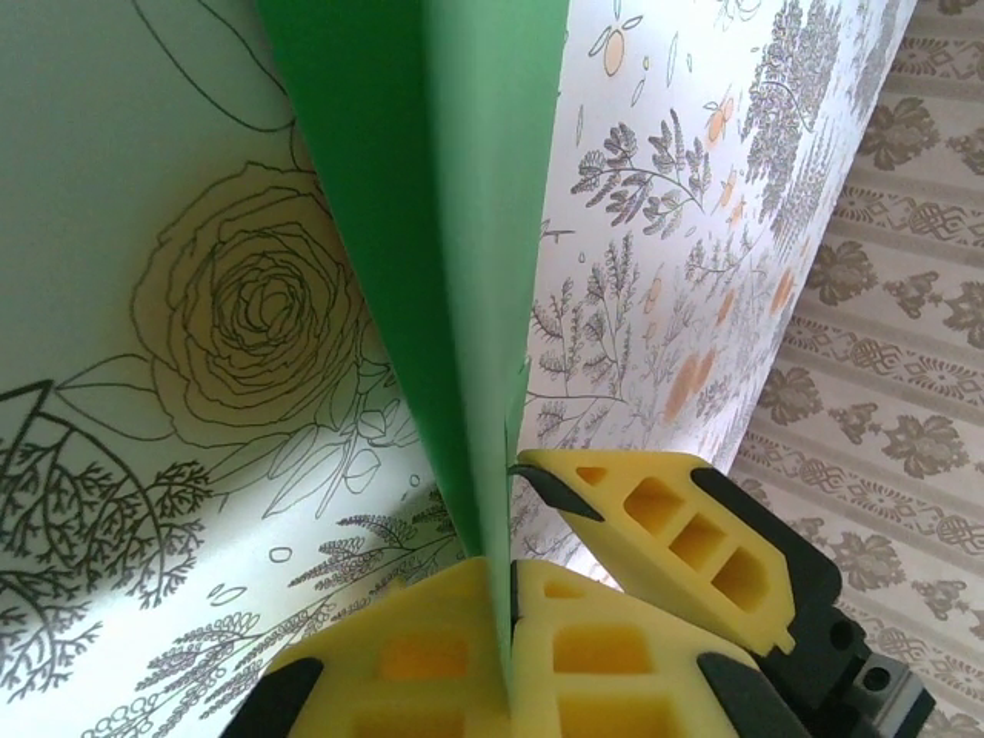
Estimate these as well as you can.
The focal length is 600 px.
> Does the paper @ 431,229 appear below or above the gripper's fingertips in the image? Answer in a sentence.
The paper @ 431,229 appears above the gripper's fingertips in the image.
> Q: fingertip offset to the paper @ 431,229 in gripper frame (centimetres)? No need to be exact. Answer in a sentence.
The fingertips will meet the paper @ 431,229 after a gripper-frame move of 1cm left, 5cm up and 2cm forward.
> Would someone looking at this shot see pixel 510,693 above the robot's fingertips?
No.
